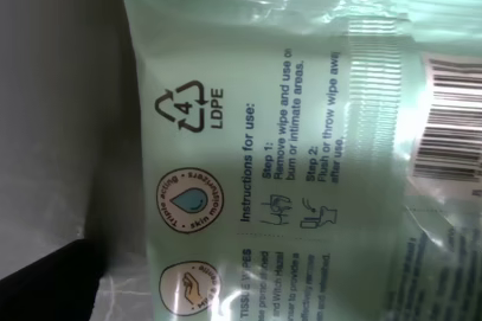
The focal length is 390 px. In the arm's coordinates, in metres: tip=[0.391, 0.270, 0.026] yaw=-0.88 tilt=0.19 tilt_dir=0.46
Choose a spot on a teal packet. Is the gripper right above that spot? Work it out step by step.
Teal packet: pixel (347, 82)
Where the gripper would land: (281, 261)
Gap right in the picture: about 0.011 m
Gap up in the picture: about 0.047 m
Picture right, in the arm's axes = (cos(yaw), sin(yaw)) = (cos(-0.88), sin(-0.88)) = (0.637, -0.771)
Picture up, in the arm's axes = (-sin(yaw), cos(yaw)) = (0.771, 0.637)
Move = gap right * picture right + gap up * picture up = 0.011 * (0.637, -0.771) + 0.047 * (0.771, 0.637) = (0.043, 0.021) m
Target = tip + move = (0.391, 0.270) + (0.043, 0.021) = (0.434, 0.291) m
Distance to move = sqrt(0.043^2 + 0.021^2) = 0.048 m
Lined up (within 0.02 m)? 0.048 >= 0.02, so no
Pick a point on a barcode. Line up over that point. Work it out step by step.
Barcode: pixel (470, 84)
Where the gripper would land: (281, 261)
Gap right in the picture: about 0.034 m
Gap up in the picture: about 0.046 m
Picture right, in the arm's axes = (cos(yaw), sin(yaw)) = (cos(-0.88), sin(-0.88)) = (0.637, -0.771)
Picture up, in the arm's axes = (-sin(yaw), cos(yaw)) = (0.771, 0.637)
Move = gap right * picture right + gap up * picture up = 0.034 * (0.637, -0.771) + 0.046 * (0.771, 0.637) = (0.057, 0.003) m
Target = tip + move = (0.391, 0.270) + (0.057, 0.003) = (0.448, 0.273) m
Distance to move = sqrt(0.057^2 + 0.003^2) = 0.057 m
Lined up before the move (within 0.02 m)? 0.057 >= 0.02, so no
